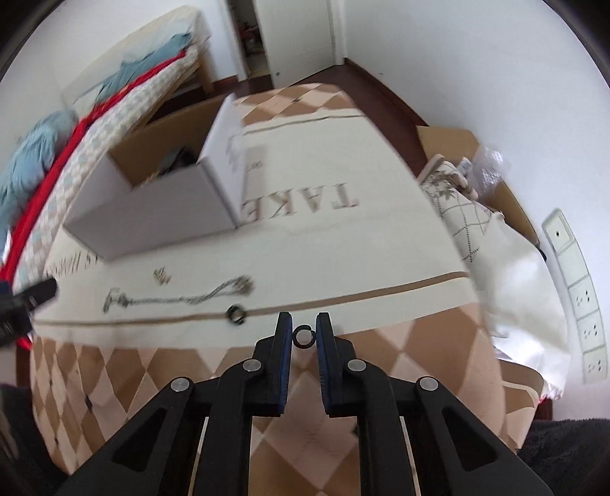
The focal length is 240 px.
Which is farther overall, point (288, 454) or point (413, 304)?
point (413, 304)

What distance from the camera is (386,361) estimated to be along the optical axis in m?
0.126

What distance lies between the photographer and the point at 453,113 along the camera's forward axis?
622 millimetres

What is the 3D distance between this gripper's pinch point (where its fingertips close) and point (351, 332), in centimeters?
3.1

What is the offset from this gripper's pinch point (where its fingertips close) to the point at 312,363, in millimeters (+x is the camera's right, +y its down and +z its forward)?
(4, 26, 2)

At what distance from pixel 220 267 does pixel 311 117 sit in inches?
8.59

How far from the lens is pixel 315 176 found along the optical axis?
204 millimetres

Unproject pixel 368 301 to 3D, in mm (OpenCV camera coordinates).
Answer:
(42, 27, 145)

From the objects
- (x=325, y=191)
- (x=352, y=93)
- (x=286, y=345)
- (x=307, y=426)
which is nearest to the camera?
(x=286, y=345)

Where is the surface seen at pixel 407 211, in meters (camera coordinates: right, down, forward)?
(0.085, -0.039, 0.175)

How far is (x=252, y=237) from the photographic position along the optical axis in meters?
0.179

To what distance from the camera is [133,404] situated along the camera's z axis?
0.401 ft

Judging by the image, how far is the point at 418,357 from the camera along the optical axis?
12.3cm

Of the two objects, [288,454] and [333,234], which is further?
[333,234]

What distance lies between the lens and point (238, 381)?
0.212 feet

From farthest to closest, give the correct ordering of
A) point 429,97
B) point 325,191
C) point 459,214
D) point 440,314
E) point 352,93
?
1. point 352,93
2. point 429,97
3. point 459,214
4. point 325,191
5. point 440,314

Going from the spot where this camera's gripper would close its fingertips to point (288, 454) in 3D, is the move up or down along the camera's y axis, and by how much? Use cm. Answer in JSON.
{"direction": "down", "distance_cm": 7.9}

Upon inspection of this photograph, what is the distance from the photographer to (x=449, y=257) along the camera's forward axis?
151 millimetres

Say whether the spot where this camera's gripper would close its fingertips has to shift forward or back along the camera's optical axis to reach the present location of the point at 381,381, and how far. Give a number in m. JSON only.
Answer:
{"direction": "back", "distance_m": 0.065}

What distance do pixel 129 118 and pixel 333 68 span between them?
5.586 ft

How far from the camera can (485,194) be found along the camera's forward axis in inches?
20.67

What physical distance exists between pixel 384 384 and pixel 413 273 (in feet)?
0.344

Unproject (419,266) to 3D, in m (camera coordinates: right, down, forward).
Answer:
(0.082, 0.005, 0.152)

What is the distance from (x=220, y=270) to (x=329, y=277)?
0.266 feet

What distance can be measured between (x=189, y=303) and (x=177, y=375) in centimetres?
5.5

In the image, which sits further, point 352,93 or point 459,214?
point 352,93

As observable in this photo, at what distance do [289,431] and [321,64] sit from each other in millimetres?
2142
